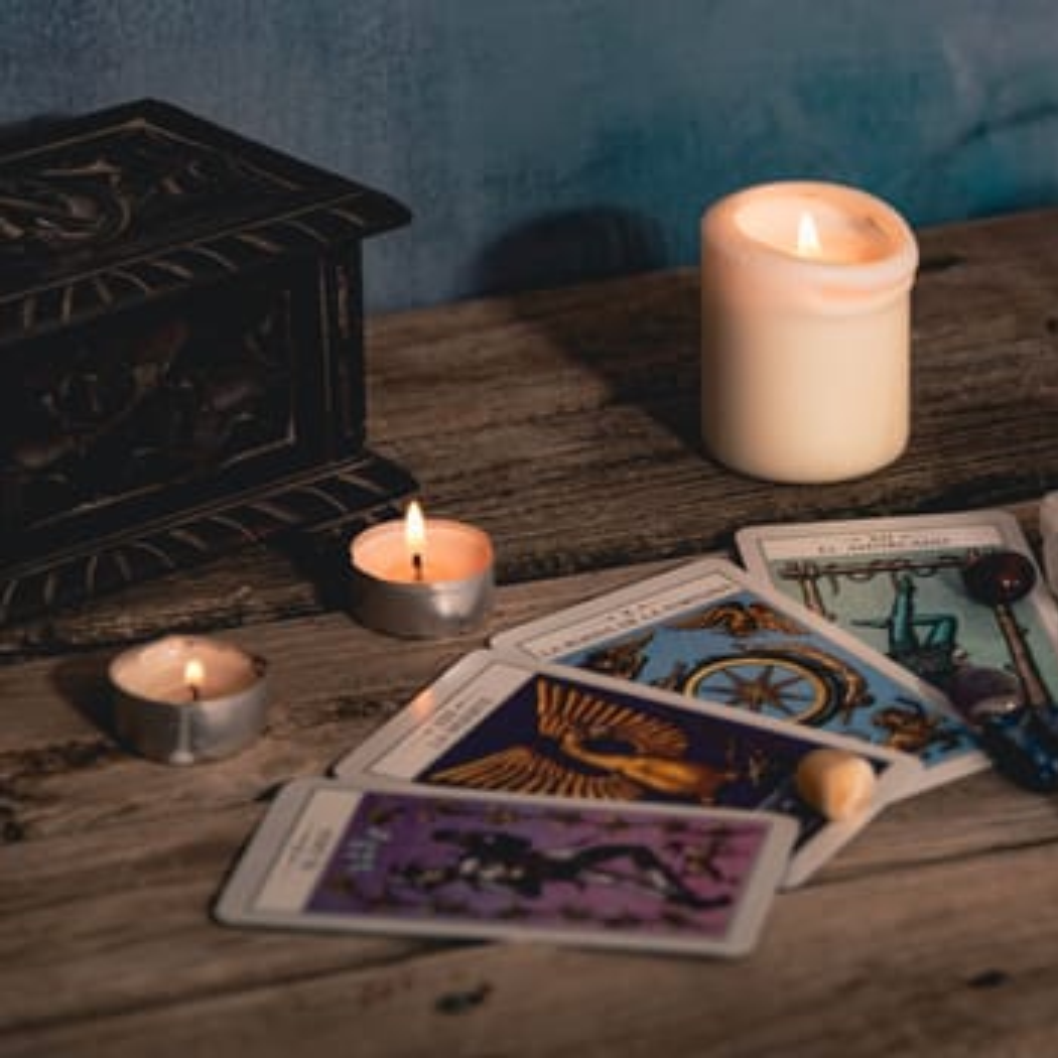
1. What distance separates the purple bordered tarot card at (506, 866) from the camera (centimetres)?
86.2 cm
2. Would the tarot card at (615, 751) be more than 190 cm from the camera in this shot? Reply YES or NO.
NO
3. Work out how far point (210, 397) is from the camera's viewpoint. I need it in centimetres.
95.1 cm
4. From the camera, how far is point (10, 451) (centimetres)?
91.9 cm
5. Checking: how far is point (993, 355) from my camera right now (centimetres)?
110.9 cm
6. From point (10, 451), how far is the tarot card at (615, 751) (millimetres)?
162 mm
